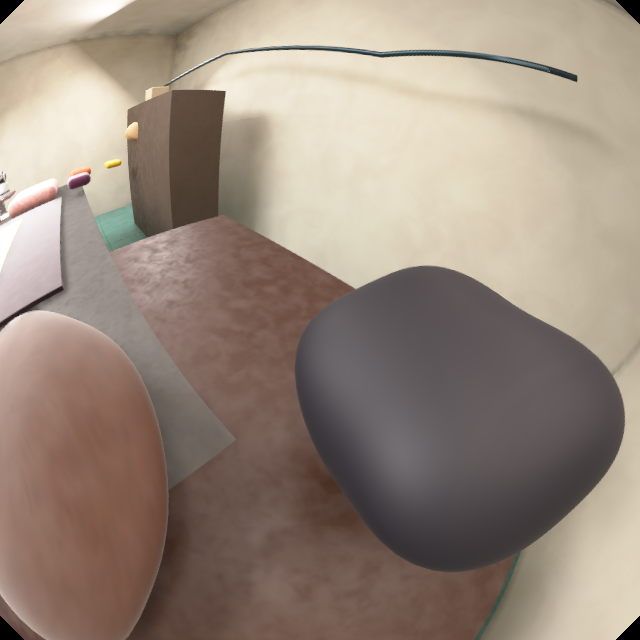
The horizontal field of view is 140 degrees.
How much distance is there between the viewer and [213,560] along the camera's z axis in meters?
0.207

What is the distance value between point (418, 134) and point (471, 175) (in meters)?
0.355

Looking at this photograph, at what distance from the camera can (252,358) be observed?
46.2 cm

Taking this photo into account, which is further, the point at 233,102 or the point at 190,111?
the point at 233,102

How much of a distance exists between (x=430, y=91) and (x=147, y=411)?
5.360 feet

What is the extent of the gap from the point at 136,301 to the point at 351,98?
5.166ft

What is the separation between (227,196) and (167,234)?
6.191 feet

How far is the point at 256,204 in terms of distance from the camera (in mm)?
2121

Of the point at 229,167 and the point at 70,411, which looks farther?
the point at 229,167

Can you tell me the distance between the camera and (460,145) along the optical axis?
3.195 feet

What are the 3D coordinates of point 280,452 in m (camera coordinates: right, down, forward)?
(-0.057, 0.191, 0.343)

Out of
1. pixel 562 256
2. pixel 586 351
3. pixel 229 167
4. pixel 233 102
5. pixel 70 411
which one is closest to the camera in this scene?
pixel 586 351

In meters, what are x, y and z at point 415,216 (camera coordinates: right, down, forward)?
(0.535, -0.580, 1.327)

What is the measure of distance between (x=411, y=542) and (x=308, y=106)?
2012 mm

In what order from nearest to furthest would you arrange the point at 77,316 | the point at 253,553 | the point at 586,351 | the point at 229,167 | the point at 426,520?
the point at 426,520 → the point at 586,351 → the point at 253,553 → the point at 77,316 → the point at 229,167

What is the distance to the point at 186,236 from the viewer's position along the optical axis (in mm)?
768

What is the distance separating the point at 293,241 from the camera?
6.675ft

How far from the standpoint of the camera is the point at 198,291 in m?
0.573

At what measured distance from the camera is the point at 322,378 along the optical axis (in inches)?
6.89

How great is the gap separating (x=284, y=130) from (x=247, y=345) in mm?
1817

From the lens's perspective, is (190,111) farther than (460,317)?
Yes

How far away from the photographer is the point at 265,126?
1655 mm

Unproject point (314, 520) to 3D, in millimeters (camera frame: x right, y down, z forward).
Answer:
(-7, 263, 275)
